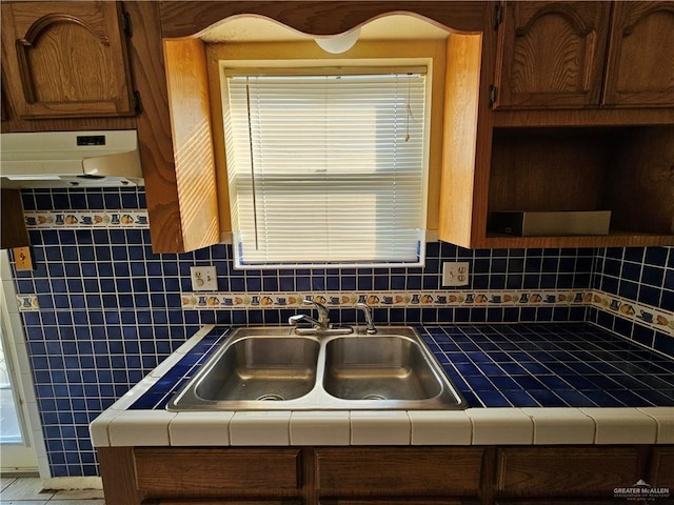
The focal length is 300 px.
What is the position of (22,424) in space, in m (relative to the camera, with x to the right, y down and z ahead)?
(-1.60, 0.88, 1.53)

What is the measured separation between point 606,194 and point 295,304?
140 cm

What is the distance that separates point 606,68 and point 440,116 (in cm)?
52

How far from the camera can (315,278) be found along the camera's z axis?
1.38m

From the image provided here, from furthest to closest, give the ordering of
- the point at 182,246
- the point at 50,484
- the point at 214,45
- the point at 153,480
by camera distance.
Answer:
the point at 50,484 → the point at 214,45 → the point at 182,246 → the point at 153,480

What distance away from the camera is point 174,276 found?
4.51 feet

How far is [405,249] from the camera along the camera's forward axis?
142 centimetres

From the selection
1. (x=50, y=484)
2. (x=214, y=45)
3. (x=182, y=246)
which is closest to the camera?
(x=182, y=246)

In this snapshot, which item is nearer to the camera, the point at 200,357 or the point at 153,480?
the point at 153,480

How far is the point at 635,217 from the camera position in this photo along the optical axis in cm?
114

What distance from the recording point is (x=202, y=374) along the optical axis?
3.34ft

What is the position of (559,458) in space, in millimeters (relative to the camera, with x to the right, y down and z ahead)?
(589, 544, 794)

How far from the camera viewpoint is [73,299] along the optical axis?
1384mm

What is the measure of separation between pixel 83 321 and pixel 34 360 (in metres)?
0.33

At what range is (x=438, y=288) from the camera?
4.55ft

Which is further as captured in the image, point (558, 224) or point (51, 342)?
point (51, 342)

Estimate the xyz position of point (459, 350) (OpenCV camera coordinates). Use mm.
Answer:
(472, 379, 1155)

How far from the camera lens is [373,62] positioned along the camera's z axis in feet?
4.13

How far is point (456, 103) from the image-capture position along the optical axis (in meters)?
1.12

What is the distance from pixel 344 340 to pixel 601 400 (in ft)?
2.77

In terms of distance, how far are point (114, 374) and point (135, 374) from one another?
10 centimetres

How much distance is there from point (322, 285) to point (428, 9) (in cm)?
106
